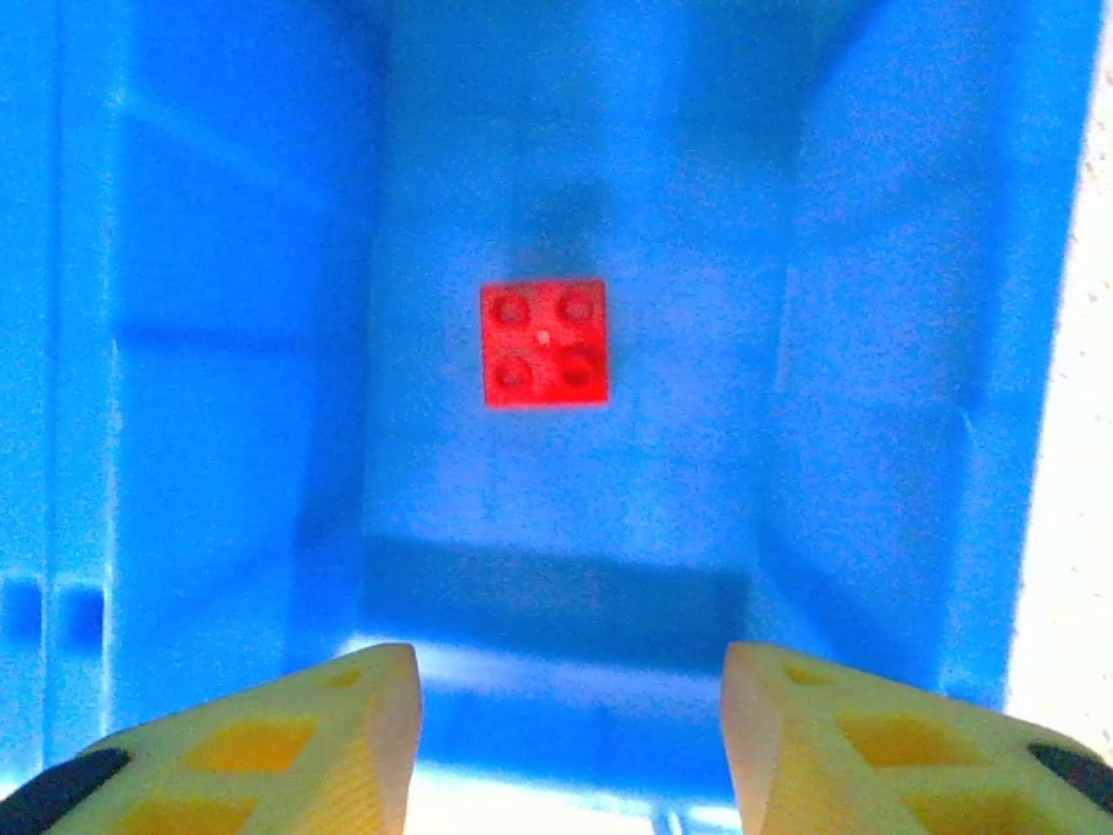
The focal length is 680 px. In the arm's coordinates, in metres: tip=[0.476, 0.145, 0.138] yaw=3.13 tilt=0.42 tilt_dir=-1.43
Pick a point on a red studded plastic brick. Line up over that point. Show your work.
Red studded plastic brick: at (543, 326)
Spot straight below the gripper: (592, 517)
Gap right in the picture ≈ -0.011 m
Gap up in the picture ≈ 0.056 m
Picture right, in the arm's axes = (cos(yaw), sin(yaw)) = (cos(3.13), sin(3.13)) = (-1.000, 0.012)
Picture up, in the arm's axes = (-sin(yaw), cos(yaw)) = (-0.012, -1.000)
Move = gap right × picture right + gap up × picture up = -0.011 × (-1.000, 0.012) + 0.056 × (-0.012, -1.000) = (0.010, -0.056) m
Goal = tip + move = (0.476, 0.145) + (0.010, -0.056) = (0.486, 0.089) m
Length of the move = √(0.010² + (-0.056)²) = 0.057 m
Lined up before the move (within 0.02 m)? 0.057 ≥ 0.02, so no
